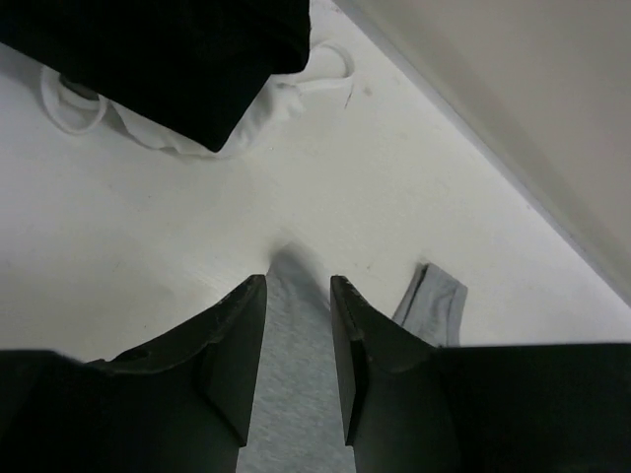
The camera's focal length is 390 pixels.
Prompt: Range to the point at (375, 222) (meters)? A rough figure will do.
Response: around 0.30 meters

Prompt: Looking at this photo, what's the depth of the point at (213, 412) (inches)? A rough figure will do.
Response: around 3 inches

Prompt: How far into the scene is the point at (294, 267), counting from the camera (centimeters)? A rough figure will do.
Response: around 26 centimeters

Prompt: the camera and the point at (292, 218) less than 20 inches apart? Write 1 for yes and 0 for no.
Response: 1

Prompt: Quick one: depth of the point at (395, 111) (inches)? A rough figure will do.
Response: around 13 inches

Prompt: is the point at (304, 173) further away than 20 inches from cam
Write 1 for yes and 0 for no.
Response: 0

